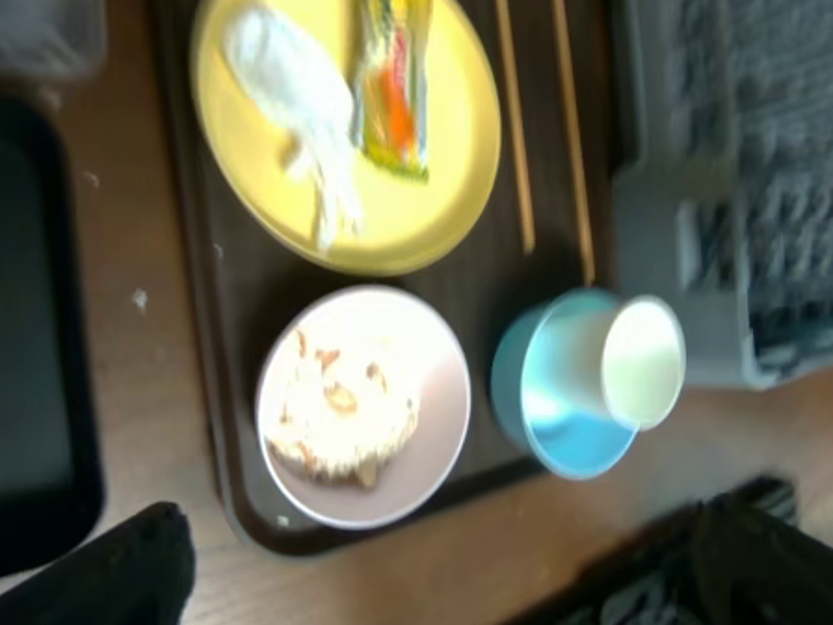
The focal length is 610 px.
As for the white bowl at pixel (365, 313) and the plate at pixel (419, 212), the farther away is the plate.
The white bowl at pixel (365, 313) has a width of 11.7 centimetres.
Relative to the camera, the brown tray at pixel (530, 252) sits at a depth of 42.6 centimetres.
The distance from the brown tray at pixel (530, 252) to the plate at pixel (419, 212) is 9.5 centimetres.
